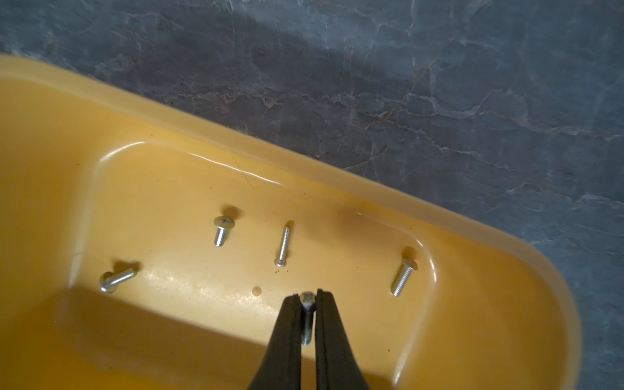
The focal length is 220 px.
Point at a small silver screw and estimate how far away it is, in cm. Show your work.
Location: (408, 264)
Edges: (396, 296), (411, 259)
Size in pixels = sqrt((411 - 396)^2 + (296 - 259)^2) = 40 px
True size ≈ 2.4 cm
Distance from the camera = focal length * true size / size in pixels = 220 * 2.4 / 40 = 13.2 cm
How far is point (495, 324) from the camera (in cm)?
10.1
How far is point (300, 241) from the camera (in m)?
0.14
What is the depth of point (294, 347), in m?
0.06
